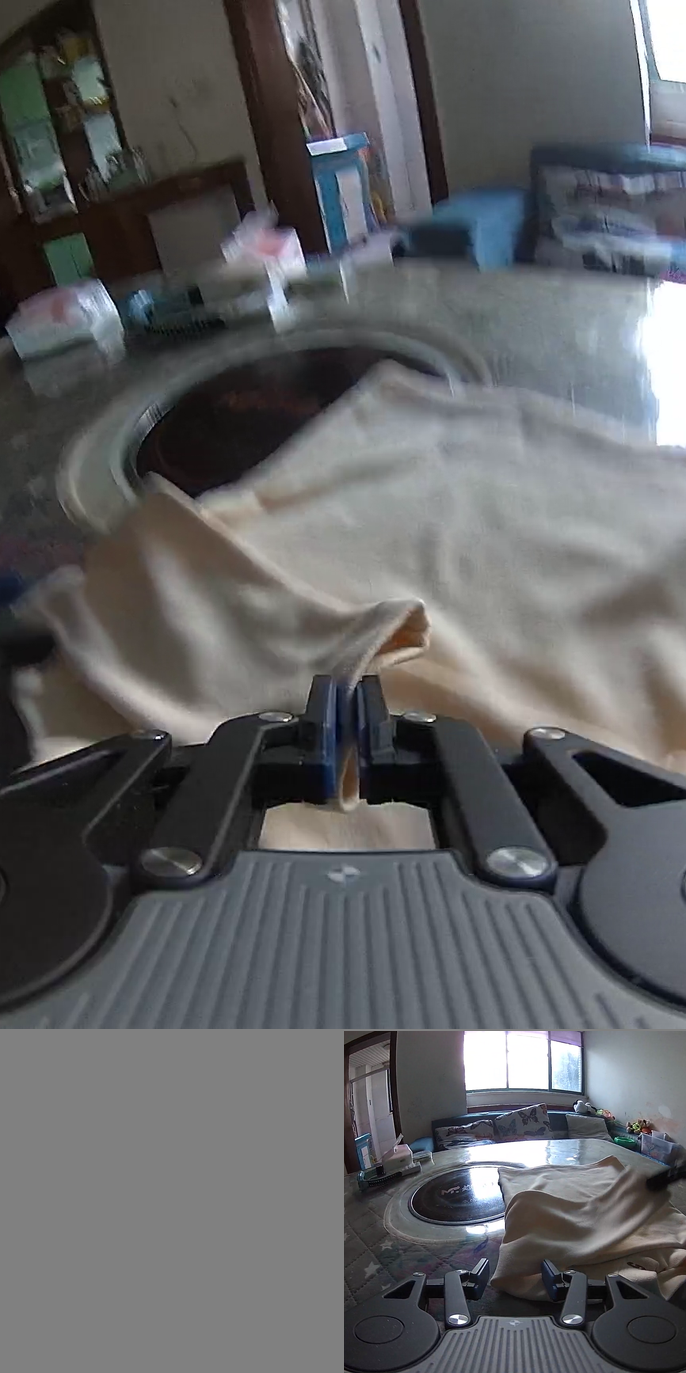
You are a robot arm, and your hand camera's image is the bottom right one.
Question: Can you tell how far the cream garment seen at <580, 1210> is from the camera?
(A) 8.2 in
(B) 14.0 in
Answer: (A)

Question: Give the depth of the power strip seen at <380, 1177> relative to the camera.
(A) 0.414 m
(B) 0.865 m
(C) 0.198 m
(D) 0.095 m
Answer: (A)

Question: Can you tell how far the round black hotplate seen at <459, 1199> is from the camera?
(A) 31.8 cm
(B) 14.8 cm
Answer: (A)

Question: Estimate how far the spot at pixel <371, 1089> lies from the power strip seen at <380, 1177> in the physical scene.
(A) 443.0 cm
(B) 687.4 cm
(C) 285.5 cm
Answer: (A)

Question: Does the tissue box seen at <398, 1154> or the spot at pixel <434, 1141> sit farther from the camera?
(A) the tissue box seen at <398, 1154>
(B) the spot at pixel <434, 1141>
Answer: (B)

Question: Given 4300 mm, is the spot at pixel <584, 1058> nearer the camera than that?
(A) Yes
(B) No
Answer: (A)

